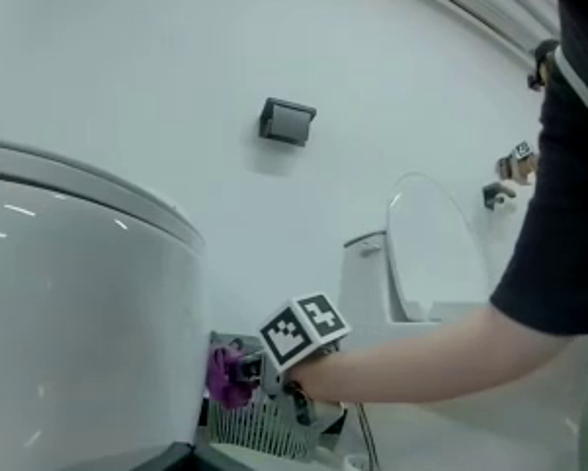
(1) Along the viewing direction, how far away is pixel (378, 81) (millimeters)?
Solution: 1341 mm
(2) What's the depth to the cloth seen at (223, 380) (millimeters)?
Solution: 407 mm
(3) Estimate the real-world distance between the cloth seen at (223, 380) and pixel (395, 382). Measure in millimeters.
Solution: 249 mm
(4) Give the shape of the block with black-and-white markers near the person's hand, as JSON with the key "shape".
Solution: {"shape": "cube"}
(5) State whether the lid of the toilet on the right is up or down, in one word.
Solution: Up
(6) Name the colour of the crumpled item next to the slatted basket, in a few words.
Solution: Purple
